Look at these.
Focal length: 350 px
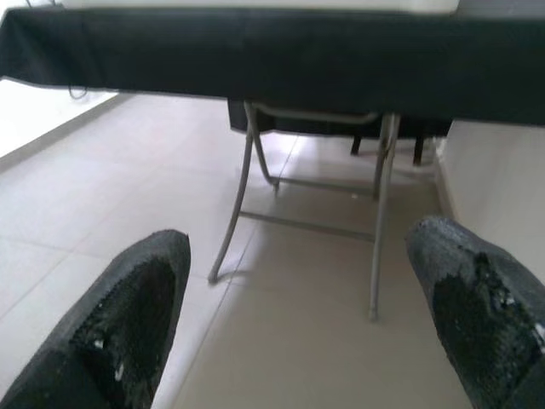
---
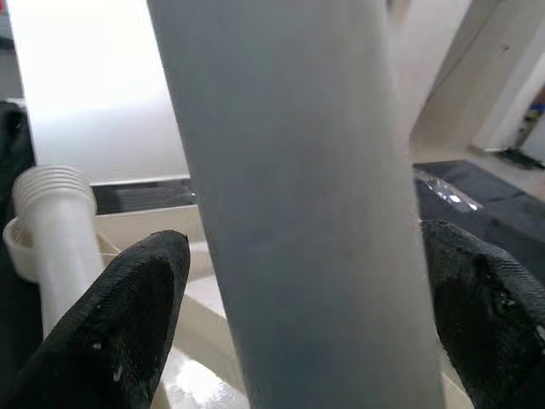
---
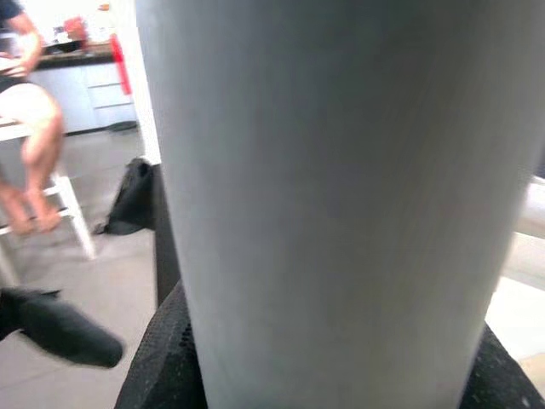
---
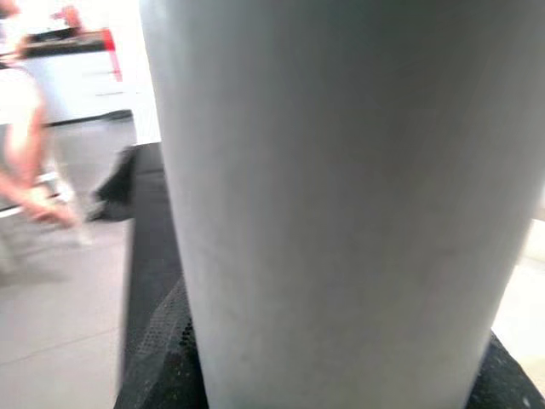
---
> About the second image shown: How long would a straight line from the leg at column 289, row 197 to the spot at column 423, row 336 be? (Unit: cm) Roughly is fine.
4 cm
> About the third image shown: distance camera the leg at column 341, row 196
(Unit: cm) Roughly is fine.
5 cm
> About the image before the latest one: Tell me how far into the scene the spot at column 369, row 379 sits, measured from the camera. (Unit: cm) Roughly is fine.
6 cm
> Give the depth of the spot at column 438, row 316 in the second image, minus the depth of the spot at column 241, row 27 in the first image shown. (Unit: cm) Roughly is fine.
-34 cm
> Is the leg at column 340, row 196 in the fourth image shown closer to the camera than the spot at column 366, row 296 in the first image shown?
yes
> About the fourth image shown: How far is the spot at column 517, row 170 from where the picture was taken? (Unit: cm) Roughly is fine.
5 cm
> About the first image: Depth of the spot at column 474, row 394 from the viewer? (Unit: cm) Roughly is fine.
7 cm
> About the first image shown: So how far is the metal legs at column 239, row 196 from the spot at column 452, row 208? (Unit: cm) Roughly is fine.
68 cm
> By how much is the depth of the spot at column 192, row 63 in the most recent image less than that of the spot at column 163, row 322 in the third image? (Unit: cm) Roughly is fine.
2 cm
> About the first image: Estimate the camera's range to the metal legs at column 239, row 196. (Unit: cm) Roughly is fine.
109 cm
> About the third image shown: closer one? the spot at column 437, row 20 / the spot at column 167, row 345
the spot at column 437, row 20
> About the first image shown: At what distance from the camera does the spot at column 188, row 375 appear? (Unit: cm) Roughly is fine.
81 cm
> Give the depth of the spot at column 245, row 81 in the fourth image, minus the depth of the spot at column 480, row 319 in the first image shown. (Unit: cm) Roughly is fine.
-3 cm
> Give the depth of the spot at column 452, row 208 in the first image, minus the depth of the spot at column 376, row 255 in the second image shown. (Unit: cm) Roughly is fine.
103 cm
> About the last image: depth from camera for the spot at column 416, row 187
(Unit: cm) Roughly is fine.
5 cm
